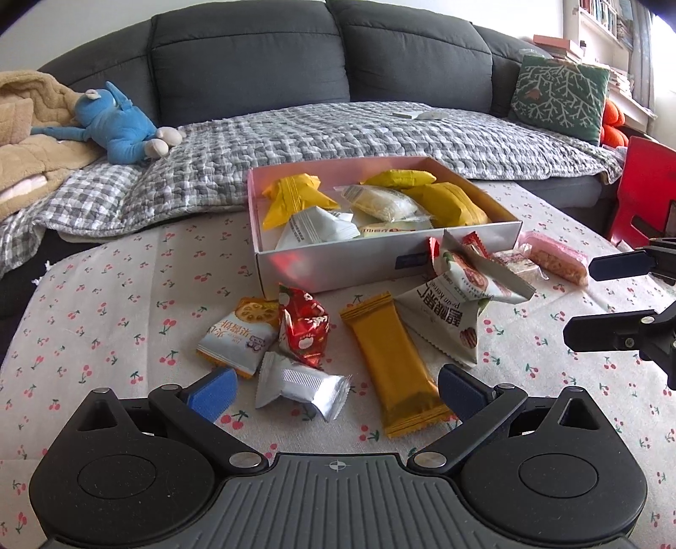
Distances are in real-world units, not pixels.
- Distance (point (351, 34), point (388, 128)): 606 mm.
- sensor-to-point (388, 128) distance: 456 mm.
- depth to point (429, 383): 173 mm.
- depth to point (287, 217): 284 mm.
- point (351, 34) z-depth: 737 mm.
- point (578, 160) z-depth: 552 mm.
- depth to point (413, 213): 309 mm.
